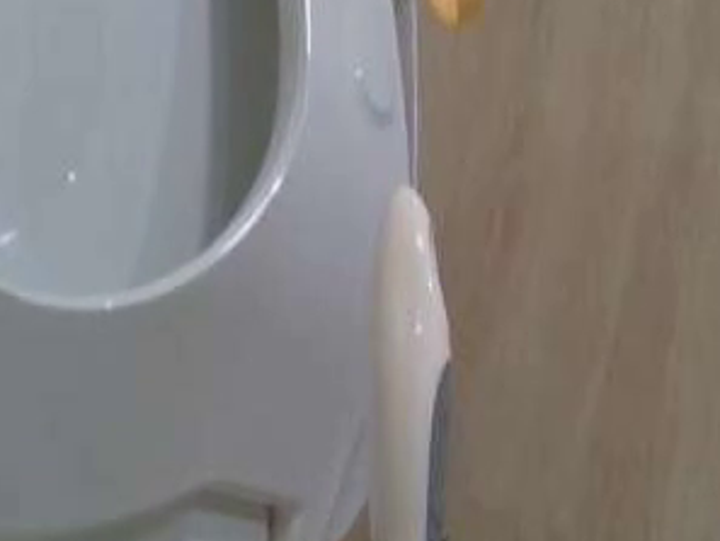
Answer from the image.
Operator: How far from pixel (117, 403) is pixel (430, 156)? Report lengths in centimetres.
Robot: Straight line: 56 cm.
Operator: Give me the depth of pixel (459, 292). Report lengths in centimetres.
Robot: It's roughly 74 cm from the lens.
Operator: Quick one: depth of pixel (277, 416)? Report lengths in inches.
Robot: It's roughly 13 in from the lens.
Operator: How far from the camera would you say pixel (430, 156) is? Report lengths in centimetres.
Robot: Maybe 80 cm.
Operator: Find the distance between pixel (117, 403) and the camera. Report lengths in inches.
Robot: It's 11 in away.
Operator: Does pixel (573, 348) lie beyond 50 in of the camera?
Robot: no
